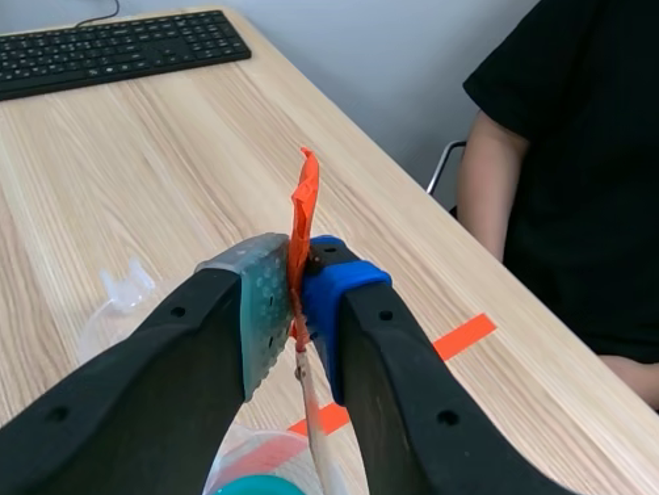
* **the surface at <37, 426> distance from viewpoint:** 63 millimetres
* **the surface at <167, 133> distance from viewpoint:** 609 millimetres
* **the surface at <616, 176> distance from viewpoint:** 574 millimetres
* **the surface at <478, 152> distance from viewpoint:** 699 millimetres
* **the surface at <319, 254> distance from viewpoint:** 117 millimetres
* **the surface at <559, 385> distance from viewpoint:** 452 millimetres
